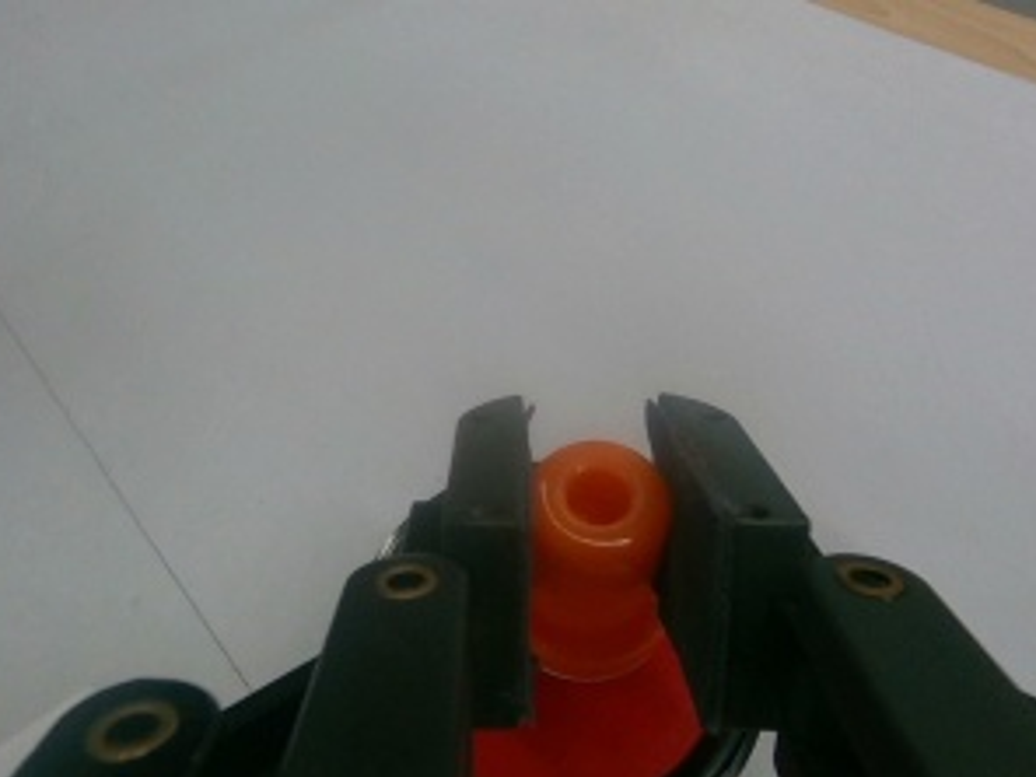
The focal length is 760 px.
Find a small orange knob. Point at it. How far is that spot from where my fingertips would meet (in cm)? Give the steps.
Where the fingertips would meet: pixel (583, 463), depth ≈ 11.2 cm
Small orange knob: pixel (600, 488), depth ≈ 9.5 cm
Ahead = object depth − fingertip depth = 9.5 − 11.2 = -1.7 cm
Right of the fingertips ≈ 0.1 cm
Down from the fingertips ≈ 0.2 cm
Straight-line distance = √(ahead² + right² + down²) = √((-1.7)² + 0.1² + 0.2²) = 1.7 cm
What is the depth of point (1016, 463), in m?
0.160
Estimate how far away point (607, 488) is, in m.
0.095
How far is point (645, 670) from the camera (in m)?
0.102
